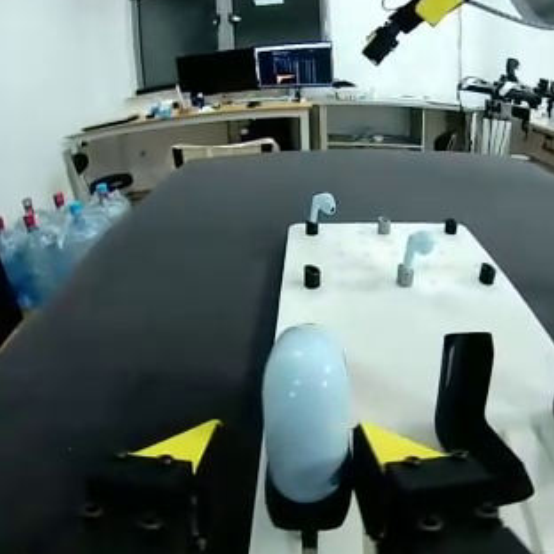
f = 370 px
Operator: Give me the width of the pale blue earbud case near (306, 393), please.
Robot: Around 0.9 in.
